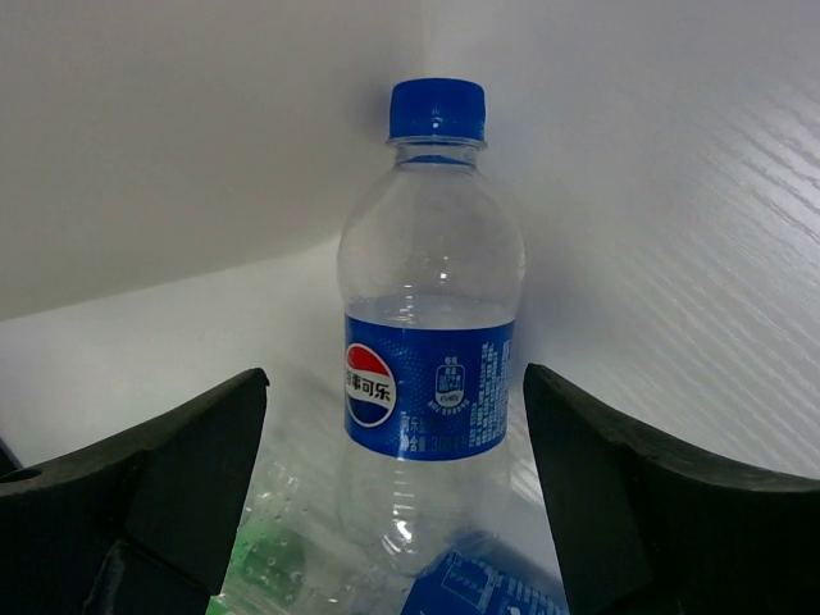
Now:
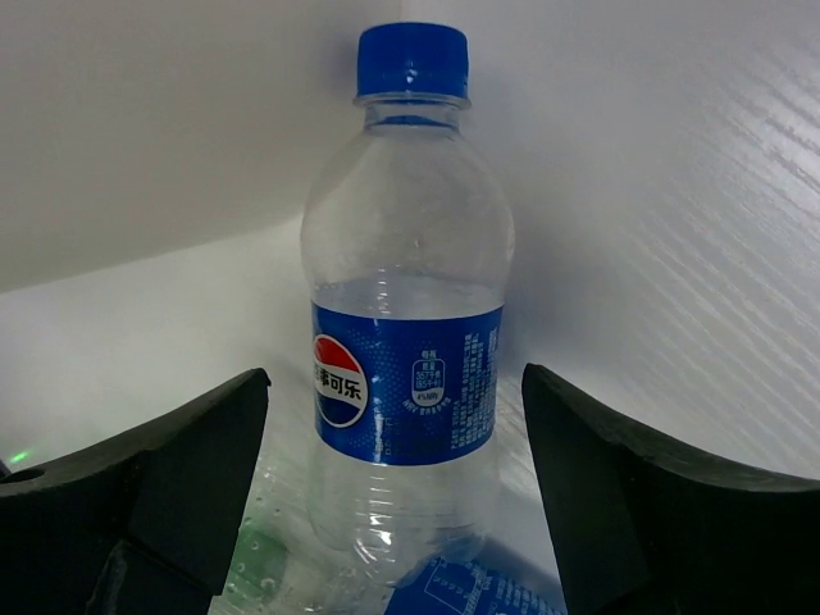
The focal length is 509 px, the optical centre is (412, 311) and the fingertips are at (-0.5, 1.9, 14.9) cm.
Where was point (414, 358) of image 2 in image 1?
[437, 363]
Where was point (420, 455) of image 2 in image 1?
[442, 451]
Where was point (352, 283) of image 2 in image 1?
[383, 298]
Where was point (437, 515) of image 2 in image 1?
[455, 508]
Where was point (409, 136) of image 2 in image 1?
[433, 172]
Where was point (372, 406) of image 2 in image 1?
[399, 407]
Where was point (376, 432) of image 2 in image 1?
[402, 430]
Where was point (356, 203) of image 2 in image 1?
[386, 229]
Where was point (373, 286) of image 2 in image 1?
[401, 300]
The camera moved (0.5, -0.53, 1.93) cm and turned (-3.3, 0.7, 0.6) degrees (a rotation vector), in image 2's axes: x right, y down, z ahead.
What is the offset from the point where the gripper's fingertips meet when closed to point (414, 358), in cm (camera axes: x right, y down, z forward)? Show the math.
Match in image 1: (437, 363)
Lens distortion: small
Without the rotation = (437, 363) rotated by (3.3, -0.7, -0.6) degrees = (431, 333)
Shift in y = 333 − 358 = -25 px
Pixels from centre = 333 − 311 = 22 px
Depth = (focal length × move down − pixels from centre × move ahead) ÷ shift = (509 × (-0.53) − 22 × 1.93) ÷ (-25) = (-269.77 − 42.46) ÷ (-25) = -312.23 ÷ (-25) = 12.5 cm
Right of the camera = (x − centre x) × depth ÷ focal length = (414 − 412) × 12.5 ÷ 509 = 0.0 cm
Down from the camera = (y − centre y) × depth ÷ focal length = (358 − 311) × 12.5 ÷ 509 = 1.2 cm
Offset = (right, down, depth) − fingertips = (0.0, 1.2, 12.5) − (-0.5, 1.9, 14.9) = (0.5, -0.7, -2.4) cm
Is that point where the fingertips would close? no
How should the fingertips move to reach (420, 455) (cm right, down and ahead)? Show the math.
Match in image 1: (442, 451)
Lens distortion: small
Without the rotation = (442, 451) rotated by (3.3, -0.7, -0.6) degrees = (437, 420)
Shift in y = 420 − 455 = -35 px
Pixels from centre = 420 − 311 = 109 px
Depth = (focal length × move down − pixels from centre × move ahead) ÷ shift = (509 × (-0.53) − 109 × 1.93) ÷ (-35) = (-269.77 − 210.37) ÷ (-35) = -480.14 ÷ (-35) = 13.7 cm
Right of the camera = (x − centre x) × depth ÷ focal length = (420 − 412) × 13.7 ÷ 509 = 0.2 cm
Down from the camera = (y − centre y) × depth ÷ focal length = (455 − 311) × 13.7 ÷ 509 = 3.9 cm
Offset = (right, down, depth) − fingertips = (0.2, 3.9, 13.7) − (-0.5, 1.9, 14.9) = (0.7, 2.0, -1.2) cm
Is that point where the fingertips would close? yes
